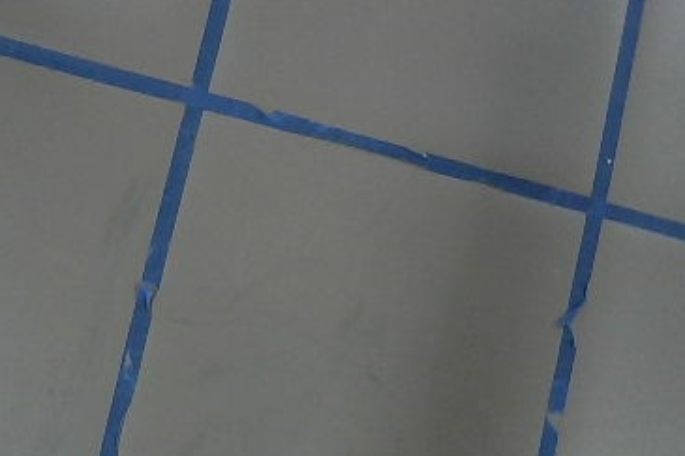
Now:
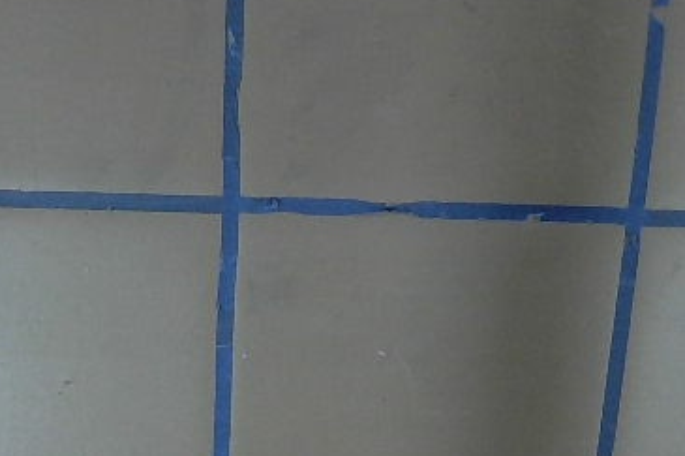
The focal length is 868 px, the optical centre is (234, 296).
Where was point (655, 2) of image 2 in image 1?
[552, 408]
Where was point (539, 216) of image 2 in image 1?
out of view
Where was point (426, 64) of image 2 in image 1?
[323, 425]
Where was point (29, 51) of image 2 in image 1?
out of view
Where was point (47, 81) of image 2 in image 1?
out of view
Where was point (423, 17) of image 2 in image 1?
[327, 378]
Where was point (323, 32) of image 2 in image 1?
[224, 374]
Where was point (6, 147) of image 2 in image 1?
out of view
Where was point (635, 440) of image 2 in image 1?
out of view
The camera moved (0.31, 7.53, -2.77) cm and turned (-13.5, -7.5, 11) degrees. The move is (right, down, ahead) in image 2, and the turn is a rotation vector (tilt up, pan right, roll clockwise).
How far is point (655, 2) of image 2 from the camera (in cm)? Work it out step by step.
In image 1: (552, 408)
Lens distortion: small
Corrected for the turn = (552, 408) rotated by (13.5, 7.5, -11) degrees = (687, 125)
Shift in y = 125 - 2 = 123 px
Pixels from centre = 125 - 296 = -171 px
Depth = (focal length * move down - pixels from centre * move ahead) / shift = (868 * 7.53 - (-171) * (-2.77)) / 123 = (6536.04 - 473.67) / 123 = 6062.37 / 123 = 49.3 cm
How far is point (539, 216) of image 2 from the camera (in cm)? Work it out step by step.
In image 1: out of view, so can't triangulate
Estimated depth ≈ 51.1 cm
